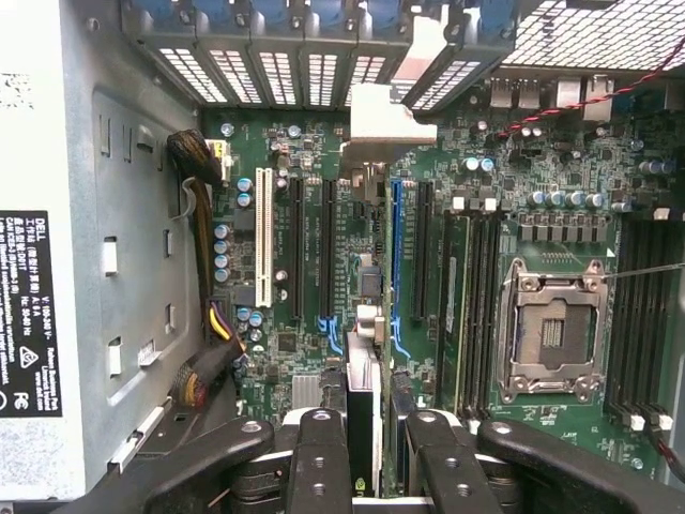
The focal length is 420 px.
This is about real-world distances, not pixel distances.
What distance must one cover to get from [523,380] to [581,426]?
0.06m

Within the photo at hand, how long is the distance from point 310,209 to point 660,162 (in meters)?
0.24

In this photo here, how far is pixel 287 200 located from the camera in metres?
0.27

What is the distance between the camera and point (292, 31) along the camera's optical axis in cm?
15.7

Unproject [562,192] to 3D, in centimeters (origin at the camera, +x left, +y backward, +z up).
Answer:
(-14.8, -28.0, 4.7)

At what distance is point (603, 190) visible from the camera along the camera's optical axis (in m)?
0.28

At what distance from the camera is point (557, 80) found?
248 mm

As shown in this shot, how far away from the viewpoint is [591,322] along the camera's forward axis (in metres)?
0.29

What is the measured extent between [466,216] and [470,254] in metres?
0.04

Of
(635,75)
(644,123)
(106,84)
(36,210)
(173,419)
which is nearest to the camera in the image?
(36,210)

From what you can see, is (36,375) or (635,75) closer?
(36,375)

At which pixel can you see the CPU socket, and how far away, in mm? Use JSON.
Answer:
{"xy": [554, 327], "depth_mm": 289}

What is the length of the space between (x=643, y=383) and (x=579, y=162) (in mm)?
165

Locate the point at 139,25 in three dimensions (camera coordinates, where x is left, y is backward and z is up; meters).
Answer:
(0.074, -0.154, 0.088)

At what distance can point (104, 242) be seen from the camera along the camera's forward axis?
0.483ft

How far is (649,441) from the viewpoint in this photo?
1.004ft

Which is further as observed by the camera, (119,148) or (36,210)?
(119,148)

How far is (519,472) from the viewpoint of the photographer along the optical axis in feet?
0.31

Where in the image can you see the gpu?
[362, 411]
